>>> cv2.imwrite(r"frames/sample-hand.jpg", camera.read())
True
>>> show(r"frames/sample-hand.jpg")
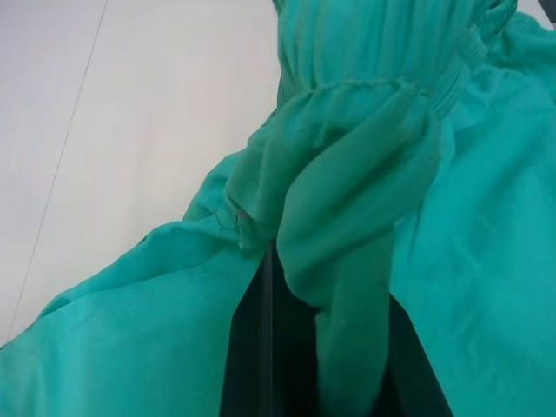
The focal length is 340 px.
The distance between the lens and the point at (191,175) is 235 millimetres.
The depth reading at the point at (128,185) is 243 millimetres.
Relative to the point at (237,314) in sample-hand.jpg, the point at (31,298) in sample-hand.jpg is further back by 155 millimetres.
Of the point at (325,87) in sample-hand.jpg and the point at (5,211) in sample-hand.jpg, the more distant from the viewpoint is the point at (5,211) in sample-hand.jpg.
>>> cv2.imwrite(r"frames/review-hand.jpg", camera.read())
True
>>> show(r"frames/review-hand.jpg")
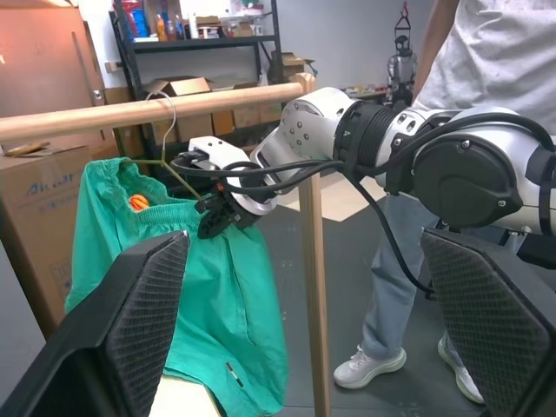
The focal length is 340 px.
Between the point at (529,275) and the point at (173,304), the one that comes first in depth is the point at (529,275).
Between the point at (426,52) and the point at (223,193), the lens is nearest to the point at (223,193).
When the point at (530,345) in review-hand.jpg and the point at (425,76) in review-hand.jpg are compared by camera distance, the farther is the point at (425,76) in review-hand.jpg.
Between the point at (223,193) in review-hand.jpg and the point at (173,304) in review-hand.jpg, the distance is 289 millimetres.
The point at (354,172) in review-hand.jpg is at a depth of 295 millimetres.
